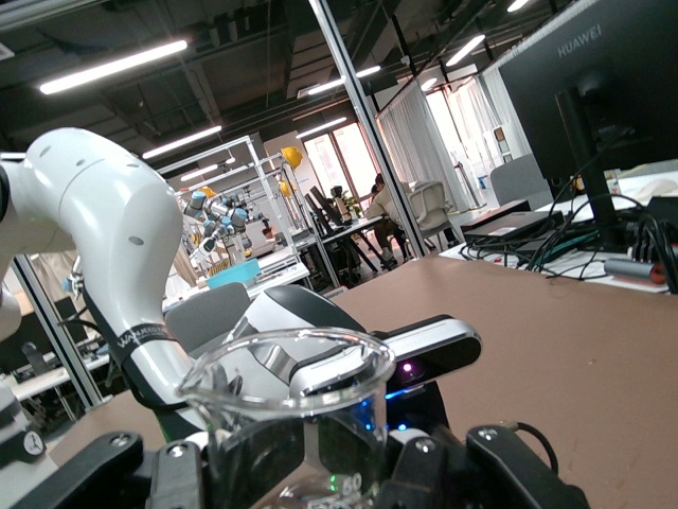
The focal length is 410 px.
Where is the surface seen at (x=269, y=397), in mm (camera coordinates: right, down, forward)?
(-22, 43, 125)

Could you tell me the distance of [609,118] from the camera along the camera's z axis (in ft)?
2.617

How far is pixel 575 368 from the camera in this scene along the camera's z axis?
0.487 m

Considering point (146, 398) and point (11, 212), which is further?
point (11, 212)

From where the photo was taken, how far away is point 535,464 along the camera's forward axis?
9.1cm

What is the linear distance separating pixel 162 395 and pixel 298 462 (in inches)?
11.29

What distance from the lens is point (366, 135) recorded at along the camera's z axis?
1.370 m

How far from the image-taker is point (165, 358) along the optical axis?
36.1cm

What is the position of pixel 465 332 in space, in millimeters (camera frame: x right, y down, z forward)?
(64, 39, 209)

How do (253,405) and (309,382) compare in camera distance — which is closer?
(253,405)

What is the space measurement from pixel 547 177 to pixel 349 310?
63.2cm

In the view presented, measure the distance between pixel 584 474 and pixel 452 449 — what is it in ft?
1.043

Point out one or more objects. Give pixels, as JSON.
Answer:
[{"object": "beaker", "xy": [286, 391]}]

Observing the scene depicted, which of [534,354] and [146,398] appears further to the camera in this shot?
[534,354]

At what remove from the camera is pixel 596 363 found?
481mm

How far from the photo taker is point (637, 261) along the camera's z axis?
0.655m

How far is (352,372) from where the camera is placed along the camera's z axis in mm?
126

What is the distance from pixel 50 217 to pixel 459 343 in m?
0.467
